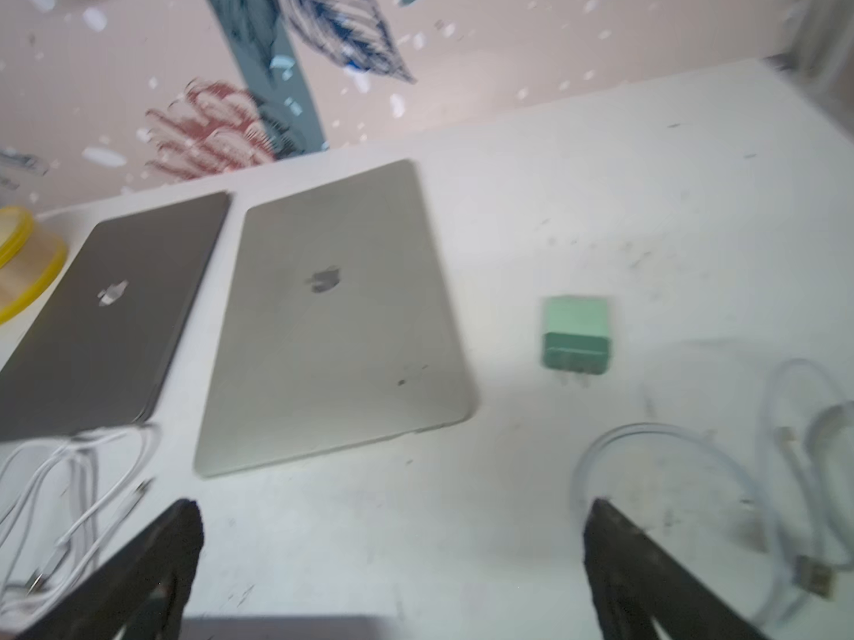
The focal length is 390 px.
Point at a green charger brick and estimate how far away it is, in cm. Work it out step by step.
Location: (574, 333)
Endpoints: (576, 372), (577, 295)
Size in the image = sqrt((577 - 576)^2 + (372 - 295)^2) = 77 px
Physical size: about 5.2 cm
Distance from the camera = focal length * physical size / size in the image = 390 * 5.2 / 77 = 26.3 cm
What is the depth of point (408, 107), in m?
0.540
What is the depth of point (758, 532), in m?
0.203
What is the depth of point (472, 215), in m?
0.395
